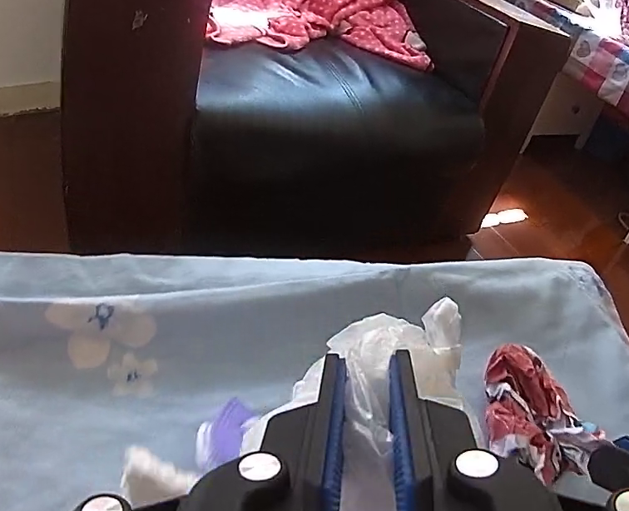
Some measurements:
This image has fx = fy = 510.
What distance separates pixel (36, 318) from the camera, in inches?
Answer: 7.7 inches
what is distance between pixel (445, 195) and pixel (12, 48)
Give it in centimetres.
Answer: 108.9 centimetres
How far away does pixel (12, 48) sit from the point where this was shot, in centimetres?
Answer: 103.6 centimetres
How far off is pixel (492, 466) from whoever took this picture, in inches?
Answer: 2.9 inches
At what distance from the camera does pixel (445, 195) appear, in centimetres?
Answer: 100.2 centimetres
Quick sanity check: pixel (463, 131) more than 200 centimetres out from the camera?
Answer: no
